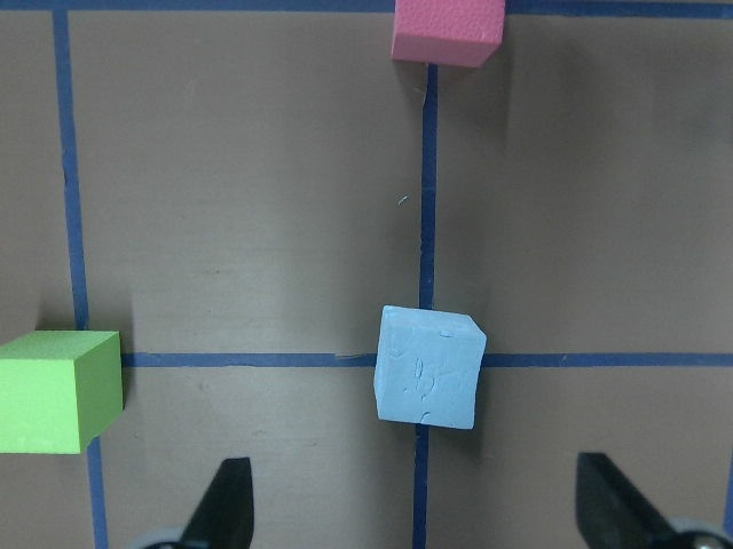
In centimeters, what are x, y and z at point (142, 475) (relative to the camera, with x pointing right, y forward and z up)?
(-17.0, 39.2, -15.0)

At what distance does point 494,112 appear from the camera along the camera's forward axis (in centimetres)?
34.9

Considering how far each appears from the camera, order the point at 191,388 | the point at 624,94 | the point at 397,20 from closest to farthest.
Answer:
the point at 397,20 < the point at 624,94 < the point at 191,388

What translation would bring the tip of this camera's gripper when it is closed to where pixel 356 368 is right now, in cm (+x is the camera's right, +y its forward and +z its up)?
(-2.2, 22.0, -1.0)

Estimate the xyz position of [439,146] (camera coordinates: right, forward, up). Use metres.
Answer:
(0.045, 0.353, 0.085)

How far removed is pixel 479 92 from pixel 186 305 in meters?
0.246

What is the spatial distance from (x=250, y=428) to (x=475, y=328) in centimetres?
18.0

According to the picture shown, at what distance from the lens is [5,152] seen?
0.349 meters

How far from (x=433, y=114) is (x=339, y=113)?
6.2 cm

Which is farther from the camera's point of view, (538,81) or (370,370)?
(370,370)

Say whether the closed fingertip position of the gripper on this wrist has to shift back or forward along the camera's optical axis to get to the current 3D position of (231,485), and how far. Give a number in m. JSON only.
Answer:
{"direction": "back", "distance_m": 0.032}

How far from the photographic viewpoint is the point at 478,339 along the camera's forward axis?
1.066ft

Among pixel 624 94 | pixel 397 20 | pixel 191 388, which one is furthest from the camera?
pixel 191 388

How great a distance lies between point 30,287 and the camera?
366mm

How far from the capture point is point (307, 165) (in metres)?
0.354

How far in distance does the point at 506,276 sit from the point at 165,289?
0.237 metres

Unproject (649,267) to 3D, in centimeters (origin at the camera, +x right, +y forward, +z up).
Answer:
(19.4, 36.8, 0.4)

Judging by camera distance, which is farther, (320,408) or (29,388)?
(320,408)

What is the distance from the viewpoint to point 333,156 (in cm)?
35.3

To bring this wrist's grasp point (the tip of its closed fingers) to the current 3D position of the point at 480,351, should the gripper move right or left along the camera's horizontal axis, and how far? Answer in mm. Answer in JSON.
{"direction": "right", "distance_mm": 55}

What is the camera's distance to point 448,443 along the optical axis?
0.390 metres

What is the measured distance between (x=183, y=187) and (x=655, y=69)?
1.053 ft

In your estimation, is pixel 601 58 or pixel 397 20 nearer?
pixel 397 20

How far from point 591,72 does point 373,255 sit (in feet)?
0.611

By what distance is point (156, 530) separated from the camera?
40.0 centimetres

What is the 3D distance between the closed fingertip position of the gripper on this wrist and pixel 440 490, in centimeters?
26.1

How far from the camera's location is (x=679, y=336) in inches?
14.85
